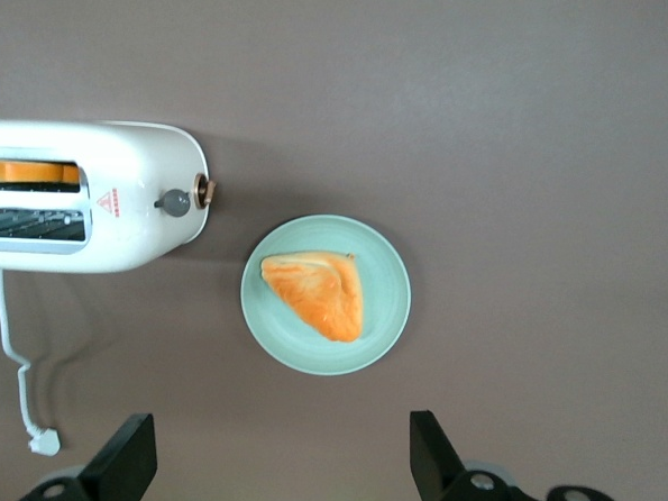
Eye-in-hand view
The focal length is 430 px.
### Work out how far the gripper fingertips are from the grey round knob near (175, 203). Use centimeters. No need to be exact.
roughly 26 cm

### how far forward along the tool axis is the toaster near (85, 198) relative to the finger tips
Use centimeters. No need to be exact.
roughly 22 cm

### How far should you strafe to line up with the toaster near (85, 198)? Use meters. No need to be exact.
0.18 m left

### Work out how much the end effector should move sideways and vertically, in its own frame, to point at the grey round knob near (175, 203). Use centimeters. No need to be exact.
11 cm left; 7 cm up

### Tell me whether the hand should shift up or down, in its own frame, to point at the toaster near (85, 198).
up

